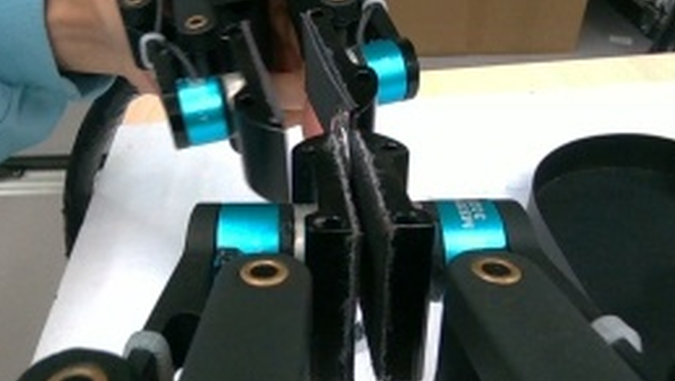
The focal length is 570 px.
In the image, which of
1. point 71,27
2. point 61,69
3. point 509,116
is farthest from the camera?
point 509,116

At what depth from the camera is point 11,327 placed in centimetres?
118.3

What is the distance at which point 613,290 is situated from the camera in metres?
0.345

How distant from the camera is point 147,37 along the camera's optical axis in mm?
144

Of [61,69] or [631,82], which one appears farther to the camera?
[631,82]

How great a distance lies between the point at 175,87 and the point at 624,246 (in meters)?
0.323

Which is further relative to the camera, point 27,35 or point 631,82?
point 631,82

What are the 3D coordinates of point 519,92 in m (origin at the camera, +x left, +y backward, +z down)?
(-0.164, -0.525, -0.089)

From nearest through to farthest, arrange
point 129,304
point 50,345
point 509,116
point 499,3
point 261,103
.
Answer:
point 261,103 < point 50,345 < point 129,304 < point 509,116 < point 499,3

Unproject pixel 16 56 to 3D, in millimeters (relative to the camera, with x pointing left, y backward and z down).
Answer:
(159, -264, -66)

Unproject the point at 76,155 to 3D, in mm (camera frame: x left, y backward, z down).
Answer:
(193, -403, -26)

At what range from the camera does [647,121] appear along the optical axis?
486 mm

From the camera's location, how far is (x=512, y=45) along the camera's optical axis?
82.17 inches

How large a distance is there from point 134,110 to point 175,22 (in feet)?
1.327

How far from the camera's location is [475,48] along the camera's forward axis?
2080 mm

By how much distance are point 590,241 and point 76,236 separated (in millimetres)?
355

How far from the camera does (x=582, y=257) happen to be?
365 mm

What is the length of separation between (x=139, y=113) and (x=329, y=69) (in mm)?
426

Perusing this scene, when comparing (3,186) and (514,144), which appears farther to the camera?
(3,186)

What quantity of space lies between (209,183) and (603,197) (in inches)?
11.05

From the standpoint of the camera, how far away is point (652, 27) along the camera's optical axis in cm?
208.4

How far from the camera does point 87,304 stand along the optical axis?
0.339m

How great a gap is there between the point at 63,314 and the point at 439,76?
0.409 m
